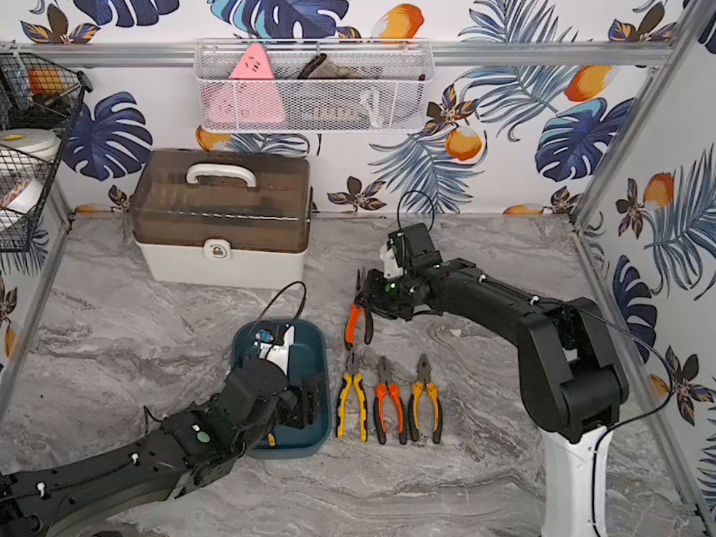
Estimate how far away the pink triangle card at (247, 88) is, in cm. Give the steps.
Edge pixels: (247, 50), (247, 125)
Actual span ≈ 12.1 cm
Span in the image = 125 − 50 = 75 px
Focal length ≈ 540 px
Distance from the camera = focal length × actual span ÷ span in the image = 540 × 12.1 ÷ 75 = 87.1 cm
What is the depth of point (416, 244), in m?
0.836
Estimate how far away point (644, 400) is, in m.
0.982
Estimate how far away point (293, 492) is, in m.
0.857
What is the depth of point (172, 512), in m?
0.844
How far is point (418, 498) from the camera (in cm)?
85.5
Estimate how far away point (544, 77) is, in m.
0.999
